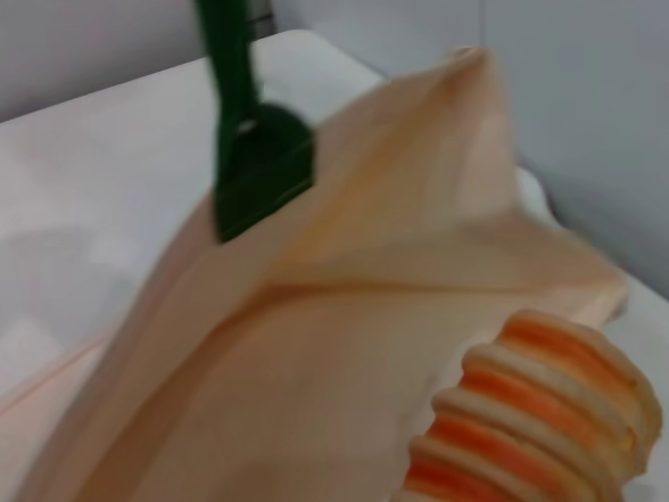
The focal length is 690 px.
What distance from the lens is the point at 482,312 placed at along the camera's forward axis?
404mm

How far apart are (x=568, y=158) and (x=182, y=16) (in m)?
0.446

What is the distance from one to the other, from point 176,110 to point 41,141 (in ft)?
0.407

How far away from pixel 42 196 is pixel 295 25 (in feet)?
1.247

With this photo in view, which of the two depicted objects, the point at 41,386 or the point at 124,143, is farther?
the point at 124,143

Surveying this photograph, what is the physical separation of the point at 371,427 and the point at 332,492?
0.129 feet

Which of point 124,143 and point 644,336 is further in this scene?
point 124,143

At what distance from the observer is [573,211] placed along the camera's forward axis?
1.682 ft

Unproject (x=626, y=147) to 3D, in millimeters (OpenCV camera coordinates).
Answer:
(186, -66, 440)

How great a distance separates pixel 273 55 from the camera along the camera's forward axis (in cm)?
72.6

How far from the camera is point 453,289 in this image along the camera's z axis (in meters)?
0.415

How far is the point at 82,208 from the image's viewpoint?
1.785ft

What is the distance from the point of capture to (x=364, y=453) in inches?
13.94

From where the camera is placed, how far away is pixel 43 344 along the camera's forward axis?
1.427ft

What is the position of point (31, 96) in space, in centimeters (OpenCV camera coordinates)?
(-30.2, -15.5, 69.9)

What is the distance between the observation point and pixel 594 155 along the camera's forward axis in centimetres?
46.7

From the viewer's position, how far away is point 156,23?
0.724 m

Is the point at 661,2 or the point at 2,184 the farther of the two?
the point at 2,184

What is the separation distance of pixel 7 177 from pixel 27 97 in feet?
0.449

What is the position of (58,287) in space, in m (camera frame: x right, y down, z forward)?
(-0.188, 0.025, 0.475)

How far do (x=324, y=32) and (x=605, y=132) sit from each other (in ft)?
1.256
